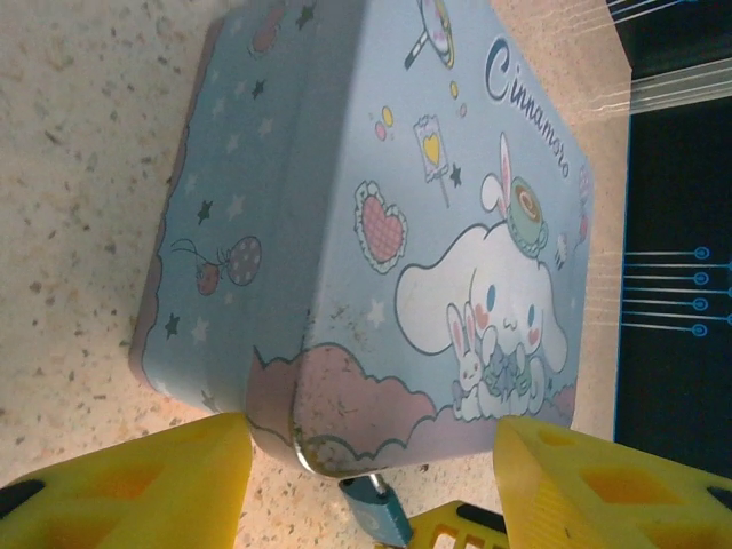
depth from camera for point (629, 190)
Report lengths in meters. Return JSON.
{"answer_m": 0.707}

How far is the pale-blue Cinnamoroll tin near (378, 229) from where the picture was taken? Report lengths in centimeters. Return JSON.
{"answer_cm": 9.4}

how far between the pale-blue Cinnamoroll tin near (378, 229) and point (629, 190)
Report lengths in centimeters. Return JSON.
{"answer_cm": 75.4}

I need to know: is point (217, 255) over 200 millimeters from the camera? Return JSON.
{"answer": false}

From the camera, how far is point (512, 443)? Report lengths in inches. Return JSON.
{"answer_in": 3.3}

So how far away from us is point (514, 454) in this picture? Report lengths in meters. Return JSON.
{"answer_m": 0.082}

